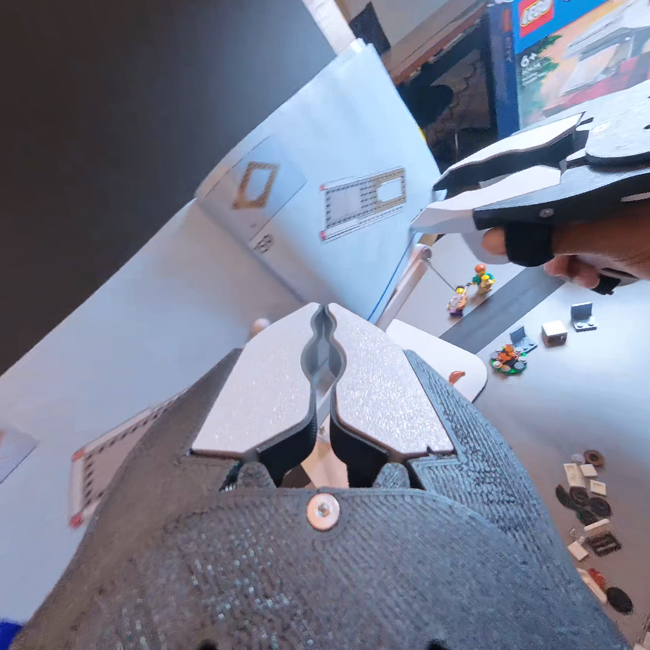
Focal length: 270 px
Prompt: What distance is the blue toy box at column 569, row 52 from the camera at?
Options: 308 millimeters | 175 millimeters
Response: 308 millimeters

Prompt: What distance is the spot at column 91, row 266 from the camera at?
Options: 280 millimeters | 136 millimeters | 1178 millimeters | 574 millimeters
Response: 136 millimeters

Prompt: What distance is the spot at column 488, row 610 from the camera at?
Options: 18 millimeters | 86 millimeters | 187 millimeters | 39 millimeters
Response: 39 millimeters

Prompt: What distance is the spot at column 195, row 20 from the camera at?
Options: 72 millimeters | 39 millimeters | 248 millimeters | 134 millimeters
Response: 134 millimeters

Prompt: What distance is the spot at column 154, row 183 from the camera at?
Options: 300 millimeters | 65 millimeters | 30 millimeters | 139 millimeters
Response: 139 millimeters

